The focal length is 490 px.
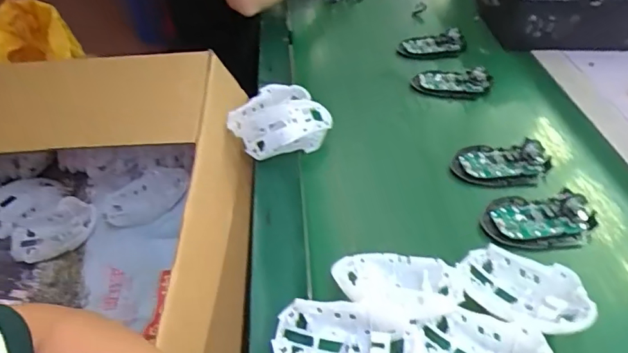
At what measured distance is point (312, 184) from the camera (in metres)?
0.601

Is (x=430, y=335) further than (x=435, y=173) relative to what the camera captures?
No

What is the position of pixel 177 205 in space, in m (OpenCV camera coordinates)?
(-0.179, 0.038, 0.650)

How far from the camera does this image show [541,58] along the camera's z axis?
2.579ft

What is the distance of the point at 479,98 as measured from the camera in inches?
28.30

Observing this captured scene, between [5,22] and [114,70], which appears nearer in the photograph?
[114,70]

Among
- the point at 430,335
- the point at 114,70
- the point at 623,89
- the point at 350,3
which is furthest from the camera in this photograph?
the point at 350,3

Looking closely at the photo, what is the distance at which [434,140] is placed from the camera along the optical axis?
2.084ft

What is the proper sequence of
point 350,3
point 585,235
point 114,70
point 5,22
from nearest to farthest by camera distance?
point 585,235
point 114,70
point 350,3
point 5,22

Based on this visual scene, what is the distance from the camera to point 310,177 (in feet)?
1.981

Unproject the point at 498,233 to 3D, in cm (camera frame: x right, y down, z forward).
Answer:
(19.2, 5.9, 51.5)

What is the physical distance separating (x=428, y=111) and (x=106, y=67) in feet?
1.477

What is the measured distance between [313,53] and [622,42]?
587 millimetres

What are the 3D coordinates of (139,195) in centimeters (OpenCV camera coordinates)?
(-23.9, 2.6, 67.6)

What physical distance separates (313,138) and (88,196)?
331mm

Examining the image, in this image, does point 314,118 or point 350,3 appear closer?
point 314,118

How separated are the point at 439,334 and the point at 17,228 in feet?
1.811

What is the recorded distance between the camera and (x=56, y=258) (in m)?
0.630

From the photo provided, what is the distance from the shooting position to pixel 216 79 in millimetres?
759

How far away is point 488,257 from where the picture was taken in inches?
18.51

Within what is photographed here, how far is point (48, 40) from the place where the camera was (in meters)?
1.298

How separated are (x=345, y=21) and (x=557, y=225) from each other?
2.233 ft

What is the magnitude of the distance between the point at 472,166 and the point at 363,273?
8.16 inches
